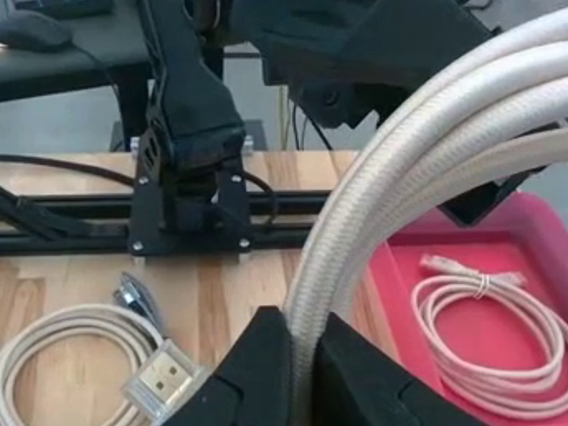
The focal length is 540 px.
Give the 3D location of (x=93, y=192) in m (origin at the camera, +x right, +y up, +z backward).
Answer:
(-0.225, 0.024, -0.619)

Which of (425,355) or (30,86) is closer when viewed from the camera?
(425,355)

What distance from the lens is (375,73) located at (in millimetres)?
189

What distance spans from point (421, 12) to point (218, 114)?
12.49 inches

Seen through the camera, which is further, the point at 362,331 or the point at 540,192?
the point at 540,192

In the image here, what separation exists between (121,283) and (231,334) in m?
0.121

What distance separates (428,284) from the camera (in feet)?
1.765

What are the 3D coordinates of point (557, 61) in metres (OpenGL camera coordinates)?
(0.048, 0.026, -0.099)

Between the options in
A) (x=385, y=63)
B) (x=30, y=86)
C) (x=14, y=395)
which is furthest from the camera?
(x=30, y=86)

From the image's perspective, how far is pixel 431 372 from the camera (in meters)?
0.441

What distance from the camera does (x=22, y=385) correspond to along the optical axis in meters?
0.429

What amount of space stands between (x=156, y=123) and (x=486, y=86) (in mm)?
416

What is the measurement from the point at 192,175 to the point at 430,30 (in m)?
0.361

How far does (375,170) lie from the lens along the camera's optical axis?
0.095m

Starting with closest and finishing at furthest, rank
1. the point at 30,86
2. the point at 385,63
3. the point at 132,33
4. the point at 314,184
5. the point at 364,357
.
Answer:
the point at 364,357, the point at 385,63, the point at 314,184, the point at 30,86, the point at 132,33

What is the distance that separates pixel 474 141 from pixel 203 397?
0.212 ft

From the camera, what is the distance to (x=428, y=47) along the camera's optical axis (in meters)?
0.186

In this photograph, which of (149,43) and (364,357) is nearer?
(364,357)

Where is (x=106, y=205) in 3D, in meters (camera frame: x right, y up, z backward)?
(-0.197, 0.008, -0.584)

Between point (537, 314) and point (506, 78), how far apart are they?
0.478m

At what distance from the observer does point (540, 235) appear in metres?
0.577

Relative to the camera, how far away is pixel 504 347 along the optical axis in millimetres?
504

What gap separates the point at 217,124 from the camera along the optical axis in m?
0.491
